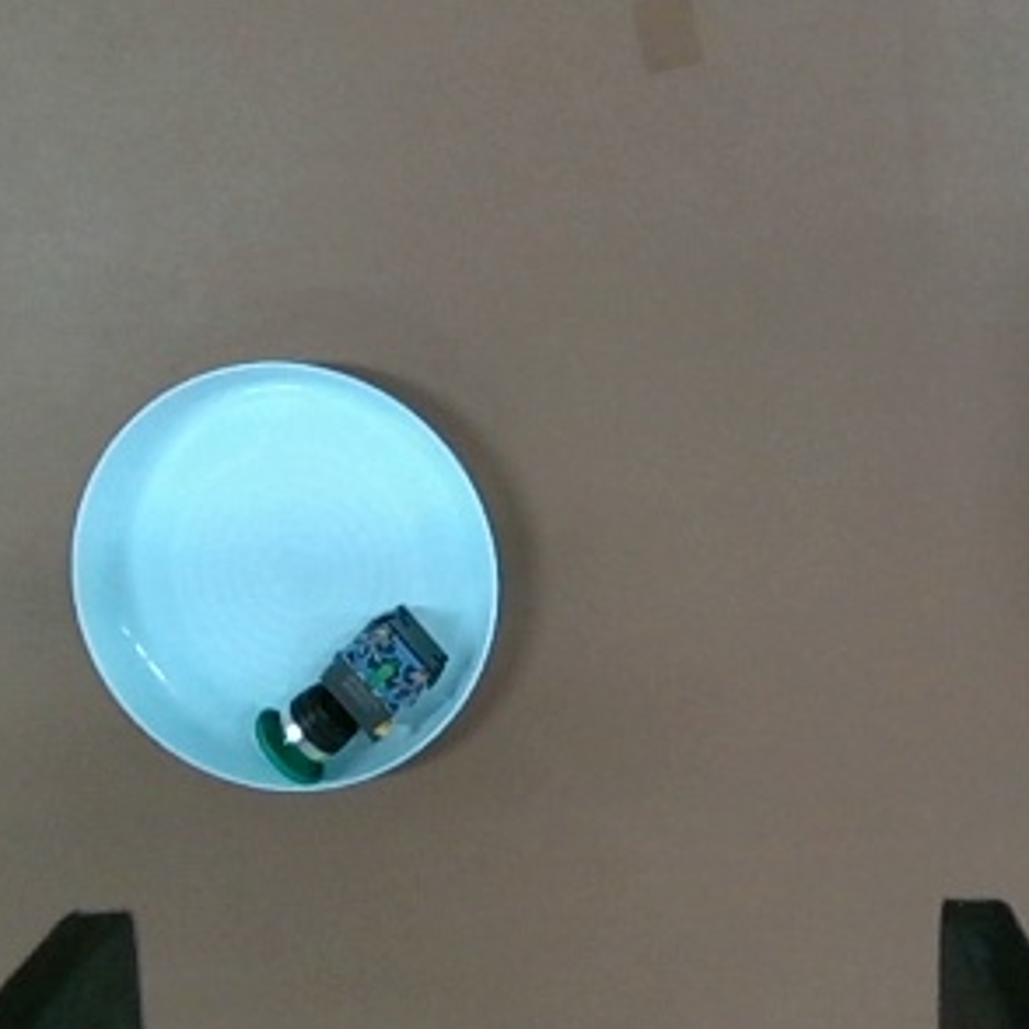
Question: Tell me if the blue plate at (208, 547) is wider than 8.6 cm. True or false?
Answer: true

